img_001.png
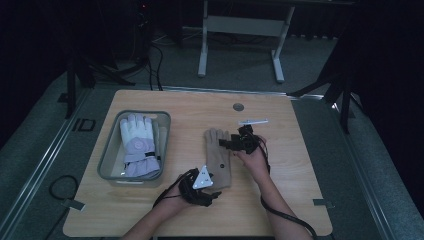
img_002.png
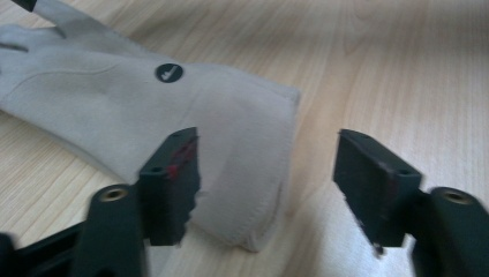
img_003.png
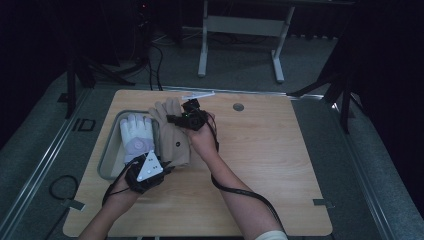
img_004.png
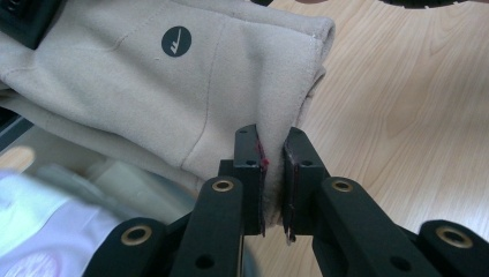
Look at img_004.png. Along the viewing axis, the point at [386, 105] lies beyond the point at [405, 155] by 35 mm.
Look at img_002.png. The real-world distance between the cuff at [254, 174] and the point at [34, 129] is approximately 151 mm.
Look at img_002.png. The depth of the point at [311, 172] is 133 mm.
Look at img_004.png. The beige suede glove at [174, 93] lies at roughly 127 mm from the camera.
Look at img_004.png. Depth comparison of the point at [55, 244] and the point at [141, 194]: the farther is the point at [141, 194].
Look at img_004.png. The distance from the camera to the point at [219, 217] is 57 mm.
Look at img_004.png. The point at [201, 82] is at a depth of 121 mm.
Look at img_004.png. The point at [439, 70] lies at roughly 258 mm from the camera.
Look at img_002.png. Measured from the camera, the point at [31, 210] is 133 mm away.
